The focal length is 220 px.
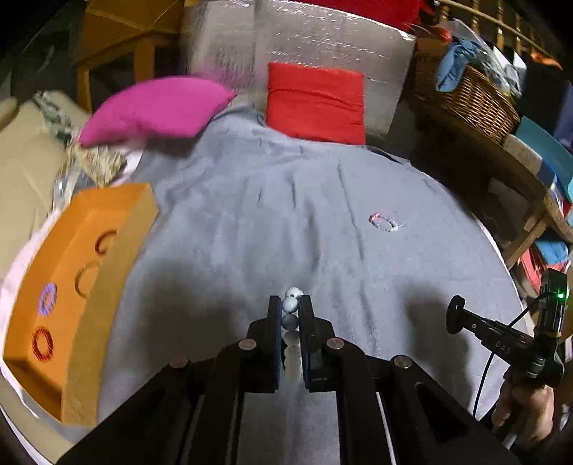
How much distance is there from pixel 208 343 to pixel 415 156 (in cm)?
126.8

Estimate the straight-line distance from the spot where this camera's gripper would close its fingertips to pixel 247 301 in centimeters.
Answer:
14.0

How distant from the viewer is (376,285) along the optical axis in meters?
0.29

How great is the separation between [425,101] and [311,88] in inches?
17.81

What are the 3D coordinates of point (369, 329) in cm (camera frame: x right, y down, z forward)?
(10.1, 10.1, 24.1)

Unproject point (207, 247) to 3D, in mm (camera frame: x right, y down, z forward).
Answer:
(-113, 2, 306)

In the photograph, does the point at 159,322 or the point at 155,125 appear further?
the point at 155,125

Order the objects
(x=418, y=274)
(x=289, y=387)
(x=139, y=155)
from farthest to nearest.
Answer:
(x=139, y=155)
(x=418, y=274)
(x=289, y=387)

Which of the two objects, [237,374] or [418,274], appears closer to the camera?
[237,374]

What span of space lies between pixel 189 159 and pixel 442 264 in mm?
598

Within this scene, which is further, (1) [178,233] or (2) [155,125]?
(2) [155,125]

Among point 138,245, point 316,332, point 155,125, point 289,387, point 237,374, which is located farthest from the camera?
point 155,125

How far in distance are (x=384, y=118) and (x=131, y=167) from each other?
1.05m

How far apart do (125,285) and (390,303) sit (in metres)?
0.36

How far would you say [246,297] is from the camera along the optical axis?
0.859ft

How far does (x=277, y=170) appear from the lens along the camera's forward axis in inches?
18.67

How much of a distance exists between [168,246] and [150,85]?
19.61 inches

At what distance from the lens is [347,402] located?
1.88 inches

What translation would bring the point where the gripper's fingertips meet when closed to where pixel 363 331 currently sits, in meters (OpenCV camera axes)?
(0.093, 0.067, 0.108)

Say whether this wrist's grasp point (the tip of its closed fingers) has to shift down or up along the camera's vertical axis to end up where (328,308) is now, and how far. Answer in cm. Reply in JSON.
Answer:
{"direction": "down", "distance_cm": 4.2}

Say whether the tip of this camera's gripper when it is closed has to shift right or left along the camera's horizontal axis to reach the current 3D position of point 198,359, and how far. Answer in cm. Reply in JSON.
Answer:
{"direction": "left", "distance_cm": 9.2}

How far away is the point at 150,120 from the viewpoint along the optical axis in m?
0.35

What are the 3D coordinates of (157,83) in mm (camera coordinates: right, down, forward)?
(-363, -459, 410)

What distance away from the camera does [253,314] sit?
0.811 ft

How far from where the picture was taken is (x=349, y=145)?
682 mm

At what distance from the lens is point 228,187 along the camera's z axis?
41.0cm

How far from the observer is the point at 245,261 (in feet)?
0.98
